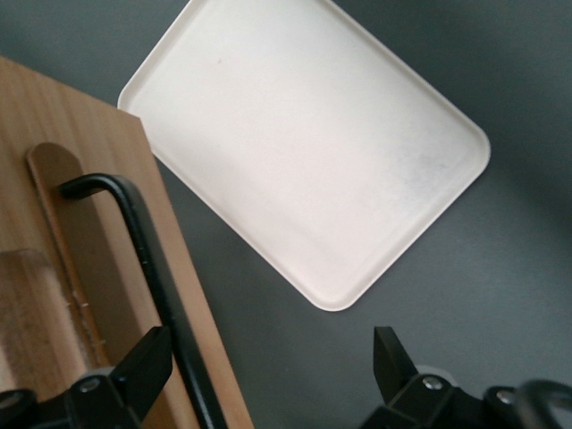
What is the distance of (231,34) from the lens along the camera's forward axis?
1.357ft

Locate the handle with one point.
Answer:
(147, 258)

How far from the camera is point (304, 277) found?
418mm

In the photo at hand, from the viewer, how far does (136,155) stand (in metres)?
0.261

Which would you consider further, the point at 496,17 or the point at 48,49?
the point at 48,49

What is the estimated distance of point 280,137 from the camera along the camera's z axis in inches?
16.25

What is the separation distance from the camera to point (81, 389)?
97 mm

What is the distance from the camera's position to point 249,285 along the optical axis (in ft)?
1.409

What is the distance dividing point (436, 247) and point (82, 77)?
490mm

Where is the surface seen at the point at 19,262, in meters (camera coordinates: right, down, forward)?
(-0.120, 0.021, 0.151)

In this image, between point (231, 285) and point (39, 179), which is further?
point (231, 285)

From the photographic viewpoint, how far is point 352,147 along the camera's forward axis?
0.401 metres

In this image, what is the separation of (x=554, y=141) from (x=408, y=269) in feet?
0.686

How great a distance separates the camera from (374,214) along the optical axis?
1.320 feet

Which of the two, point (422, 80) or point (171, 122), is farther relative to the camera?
point (171, 122)

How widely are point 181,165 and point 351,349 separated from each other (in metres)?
0.308

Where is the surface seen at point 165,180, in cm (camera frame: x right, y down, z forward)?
(-15.8, -4.3, 43.6)

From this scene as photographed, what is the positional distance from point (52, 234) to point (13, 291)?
3.0cm
